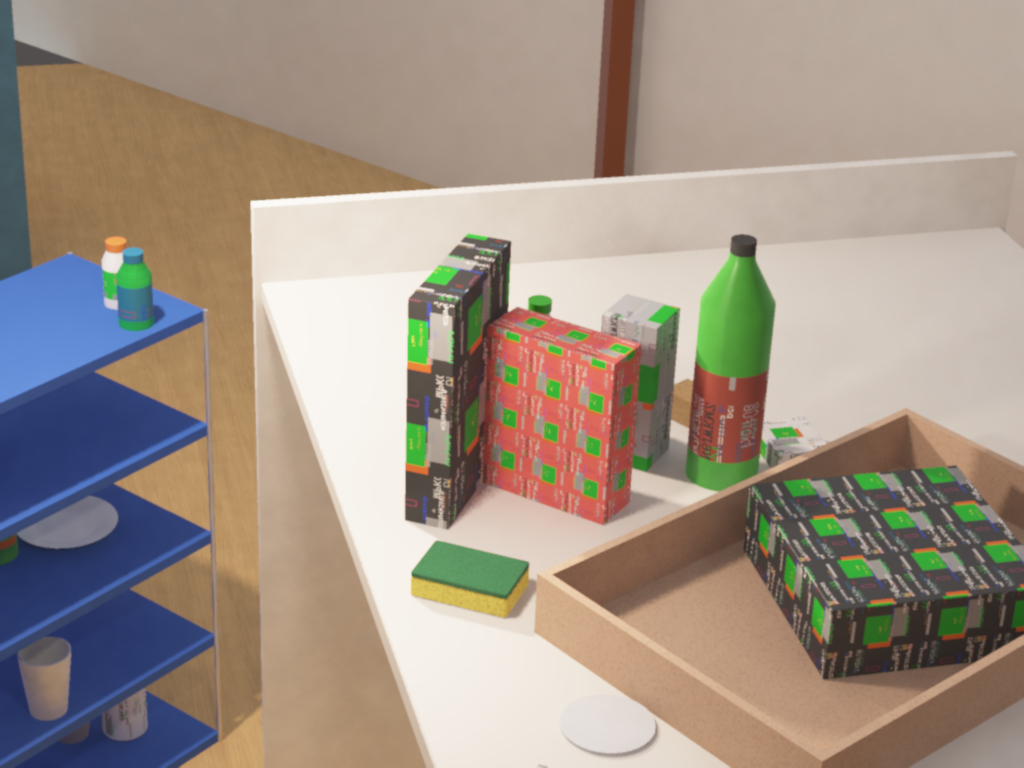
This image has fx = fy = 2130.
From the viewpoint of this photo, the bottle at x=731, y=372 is two hundred forty-seven centimetres away.
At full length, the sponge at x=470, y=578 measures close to twelve centimetres.
